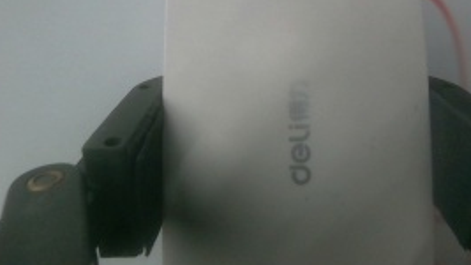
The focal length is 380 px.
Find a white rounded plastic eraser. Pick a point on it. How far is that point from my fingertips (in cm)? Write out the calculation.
Where the fingertips would meet: pixel (288, 103), depth ≈ 11.4 cm
White rounded plastic eraser: pixel (299, 200), depth ≈ 8.4 cm
Forward = object depth - fingertip depth = 8.4 - 11.4 = -3.0 cm
Right of the fingertips ≈ 0.0 cm
Down from the fingertips ≈ 1.9 cm
Total distance = √(forward² + right² + down²) = √((-3.0)² + 0.0² + 1.9²) = 3.6 cm
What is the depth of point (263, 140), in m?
0.085
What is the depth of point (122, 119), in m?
0.079
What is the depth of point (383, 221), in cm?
8.5
